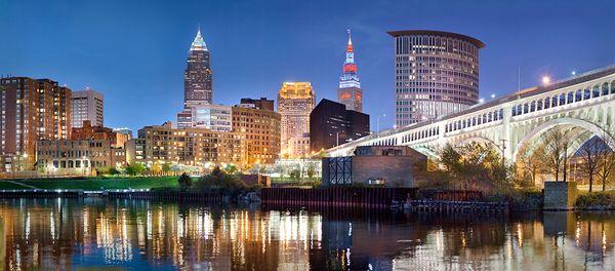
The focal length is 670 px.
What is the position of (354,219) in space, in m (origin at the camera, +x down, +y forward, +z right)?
(8.51, 67.81, 4.75)

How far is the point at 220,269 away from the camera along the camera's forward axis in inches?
1271

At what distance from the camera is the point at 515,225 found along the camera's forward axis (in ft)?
186

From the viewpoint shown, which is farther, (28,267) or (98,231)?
(98,231)

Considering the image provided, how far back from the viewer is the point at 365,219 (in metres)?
67.2

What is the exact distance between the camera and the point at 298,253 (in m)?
39.1

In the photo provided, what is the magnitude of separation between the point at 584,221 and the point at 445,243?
75.7 ft

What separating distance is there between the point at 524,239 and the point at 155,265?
24.7 m

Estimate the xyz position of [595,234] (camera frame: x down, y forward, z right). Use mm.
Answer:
(7019, 47250, 20402)

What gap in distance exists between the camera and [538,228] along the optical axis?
5306cm

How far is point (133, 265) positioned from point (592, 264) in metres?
23.4

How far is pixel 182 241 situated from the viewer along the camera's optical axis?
4538 cm

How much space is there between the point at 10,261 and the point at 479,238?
29504mm

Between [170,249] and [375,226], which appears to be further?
[375,226]

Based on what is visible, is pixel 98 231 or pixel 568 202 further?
pixel 568 202

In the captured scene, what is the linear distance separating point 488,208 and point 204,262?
50.7 metres

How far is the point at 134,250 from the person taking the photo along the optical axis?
40531 millimetres

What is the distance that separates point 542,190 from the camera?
78.2 m

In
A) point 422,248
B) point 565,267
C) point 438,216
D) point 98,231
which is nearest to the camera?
point 565,267

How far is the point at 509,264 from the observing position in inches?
1319

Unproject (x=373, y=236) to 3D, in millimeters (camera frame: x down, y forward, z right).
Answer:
(7297, 48125, 4778)

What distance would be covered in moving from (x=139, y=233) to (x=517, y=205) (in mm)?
44860

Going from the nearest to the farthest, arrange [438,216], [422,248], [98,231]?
1. [422,248]
2. [98,231]
3. [438,216]
